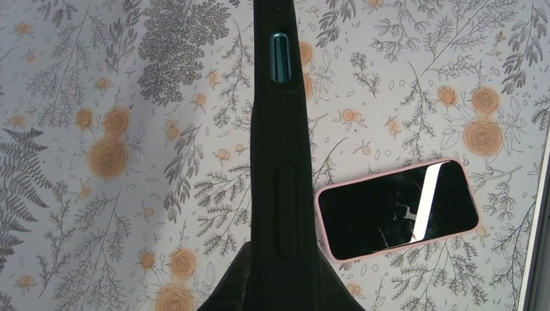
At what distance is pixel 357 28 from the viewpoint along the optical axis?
0.32 metres

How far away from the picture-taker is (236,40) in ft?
1.07

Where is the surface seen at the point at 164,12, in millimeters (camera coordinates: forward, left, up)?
(339, 131, 171)

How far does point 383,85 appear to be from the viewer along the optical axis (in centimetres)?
31.0

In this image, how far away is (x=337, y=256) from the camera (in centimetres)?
27.6

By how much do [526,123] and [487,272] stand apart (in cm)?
15.8

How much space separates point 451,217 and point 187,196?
26.5cm

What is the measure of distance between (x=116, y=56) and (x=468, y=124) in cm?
39.9

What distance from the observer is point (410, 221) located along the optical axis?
10.90 inches

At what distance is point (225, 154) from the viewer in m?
0.31

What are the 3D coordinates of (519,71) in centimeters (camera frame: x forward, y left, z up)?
(30.3, -26.1, 8.9)

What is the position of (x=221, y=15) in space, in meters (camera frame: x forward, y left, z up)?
(0.334, 0.062, 0.164)

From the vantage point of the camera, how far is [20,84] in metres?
0.34

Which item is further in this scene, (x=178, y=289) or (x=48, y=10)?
(x=48, y=10)

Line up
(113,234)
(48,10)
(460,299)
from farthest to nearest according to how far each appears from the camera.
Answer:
(48,10) > (113,234) > (460,299)

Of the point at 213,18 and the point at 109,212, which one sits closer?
the point at 109,212

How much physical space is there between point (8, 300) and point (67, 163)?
150 mm

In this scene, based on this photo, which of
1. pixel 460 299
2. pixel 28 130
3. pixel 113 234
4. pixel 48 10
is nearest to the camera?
pixel 460 299

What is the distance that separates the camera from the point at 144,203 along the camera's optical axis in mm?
306

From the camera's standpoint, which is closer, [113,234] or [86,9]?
[113,234]

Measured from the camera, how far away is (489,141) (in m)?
0.29

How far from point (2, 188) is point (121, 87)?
17.2 centimetres

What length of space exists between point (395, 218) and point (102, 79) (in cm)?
35.5
